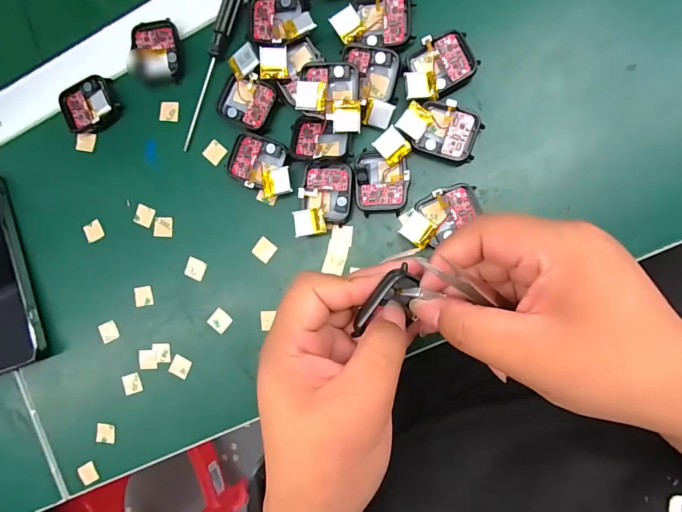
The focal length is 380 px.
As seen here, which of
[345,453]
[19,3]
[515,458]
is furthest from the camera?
[19,3]

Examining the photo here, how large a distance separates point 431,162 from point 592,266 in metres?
0.146

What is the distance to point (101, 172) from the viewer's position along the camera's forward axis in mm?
322

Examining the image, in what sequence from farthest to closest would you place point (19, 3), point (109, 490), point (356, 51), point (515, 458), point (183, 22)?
point (109, 490)
point (19, 3)
point (183, 22)
point (356, 51)
point (515, 458)

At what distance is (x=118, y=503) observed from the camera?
737 mm

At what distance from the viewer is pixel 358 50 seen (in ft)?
0.901

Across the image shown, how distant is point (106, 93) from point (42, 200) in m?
0.106

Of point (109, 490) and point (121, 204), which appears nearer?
point (121, 204)

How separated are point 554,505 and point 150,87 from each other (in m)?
0.394

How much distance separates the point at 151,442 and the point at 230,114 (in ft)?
0.875

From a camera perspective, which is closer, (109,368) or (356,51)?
(356,51)

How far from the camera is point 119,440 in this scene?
1.058 ft

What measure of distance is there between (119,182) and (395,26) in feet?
0.816

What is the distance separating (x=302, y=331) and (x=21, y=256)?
287 mm

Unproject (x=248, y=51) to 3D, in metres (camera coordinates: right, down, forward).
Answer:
(-0.068, -0.150, 0.283)

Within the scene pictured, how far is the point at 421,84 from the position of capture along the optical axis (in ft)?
0.861

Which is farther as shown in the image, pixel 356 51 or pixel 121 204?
pixel 121 204

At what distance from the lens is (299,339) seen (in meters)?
0.190

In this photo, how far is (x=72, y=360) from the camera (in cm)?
33.0

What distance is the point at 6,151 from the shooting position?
340 millimetres

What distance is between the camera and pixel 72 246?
0.326 metres

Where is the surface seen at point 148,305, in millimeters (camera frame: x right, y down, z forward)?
(-155, 40, 316)

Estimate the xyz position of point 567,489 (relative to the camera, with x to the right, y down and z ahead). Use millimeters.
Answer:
(127, 130, 210)
